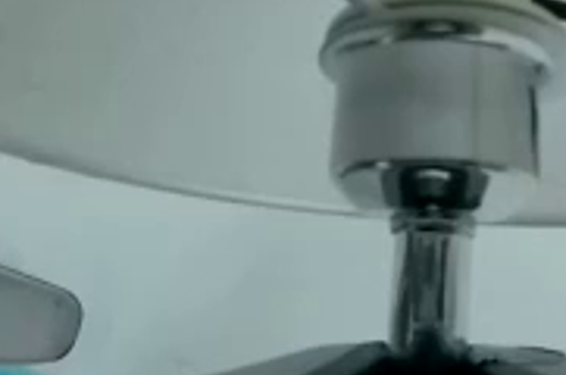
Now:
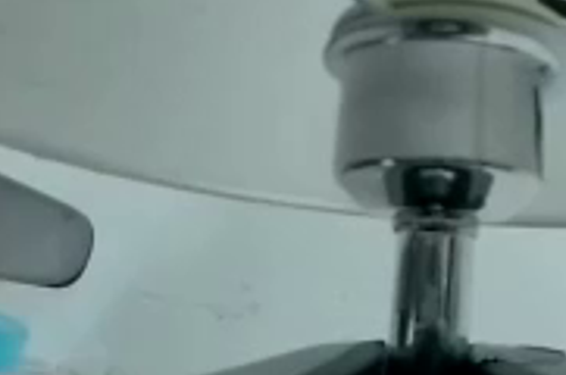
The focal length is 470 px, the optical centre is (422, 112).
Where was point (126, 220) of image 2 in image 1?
[155, 293]
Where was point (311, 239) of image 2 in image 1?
[337, 333]
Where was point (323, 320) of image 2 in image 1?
out of view
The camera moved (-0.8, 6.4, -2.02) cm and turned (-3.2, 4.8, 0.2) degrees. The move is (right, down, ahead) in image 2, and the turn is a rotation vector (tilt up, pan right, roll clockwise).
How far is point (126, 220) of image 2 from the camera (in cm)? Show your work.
In image 1: (155, 293)
Lens distortion: too large to triangulate
Depth ≈ 52.2 cm
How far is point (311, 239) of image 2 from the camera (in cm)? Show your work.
In image 1: (337, 333)
Lens distortion: too large to triangulate
Depth ≈ 44.6 cm
